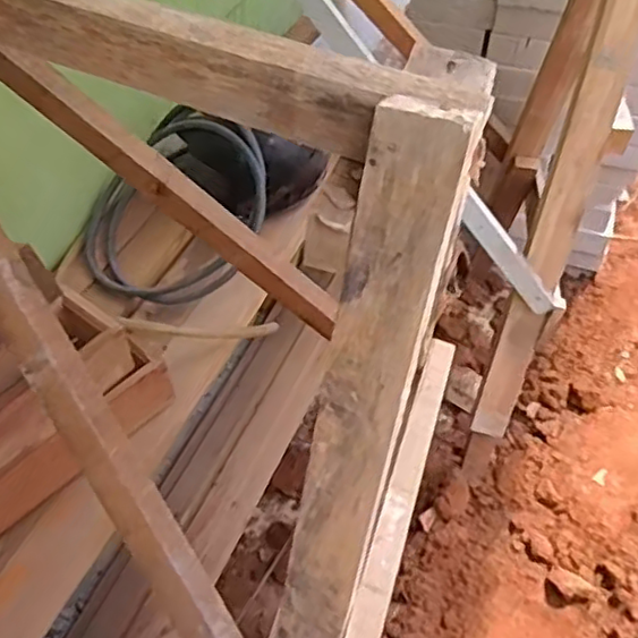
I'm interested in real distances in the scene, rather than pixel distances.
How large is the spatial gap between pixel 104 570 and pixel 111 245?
2.342 feet

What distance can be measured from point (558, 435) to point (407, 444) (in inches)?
37.42

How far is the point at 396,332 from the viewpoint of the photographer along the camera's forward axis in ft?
1.872

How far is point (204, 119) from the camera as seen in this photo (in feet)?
4.654

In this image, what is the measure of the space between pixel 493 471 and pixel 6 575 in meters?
1.069

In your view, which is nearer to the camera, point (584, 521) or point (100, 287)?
point (100, 287)

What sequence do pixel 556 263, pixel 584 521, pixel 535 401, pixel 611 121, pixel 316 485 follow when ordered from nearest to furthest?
pixel 316 485 → pixel 611 121 → pixel 556 263 → pixel 584 521 → pixel 535 401

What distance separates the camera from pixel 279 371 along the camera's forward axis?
1.804 meters

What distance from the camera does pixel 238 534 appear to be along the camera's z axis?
63.31 inches

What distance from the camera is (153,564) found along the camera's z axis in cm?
75.7

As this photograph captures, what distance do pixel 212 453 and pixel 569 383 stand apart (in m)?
0.898

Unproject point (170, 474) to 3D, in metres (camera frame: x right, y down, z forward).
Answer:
(-0.359, 0.365, 1.687)

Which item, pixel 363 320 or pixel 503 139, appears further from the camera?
pixel 503 139

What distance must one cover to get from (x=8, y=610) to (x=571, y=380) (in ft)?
4.530

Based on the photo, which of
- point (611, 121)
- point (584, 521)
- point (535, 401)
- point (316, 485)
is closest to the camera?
point (316, 485)

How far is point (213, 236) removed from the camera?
0.978 meters

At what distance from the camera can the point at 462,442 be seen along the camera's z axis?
187.3cm

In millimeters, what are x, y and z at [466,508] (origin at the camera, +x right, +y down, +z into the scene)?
(309, 401, 1627)

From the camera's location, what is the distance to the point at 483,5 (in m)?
1.631

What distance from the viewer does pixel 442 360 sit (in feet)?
3.414

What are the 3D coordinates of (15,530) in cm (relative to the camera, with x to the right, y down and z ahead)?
(-48.2, 33.3, 109.9)

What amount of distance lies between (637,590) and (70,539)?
1.022 metres

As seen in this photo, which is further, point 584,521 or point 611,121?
point 584,521
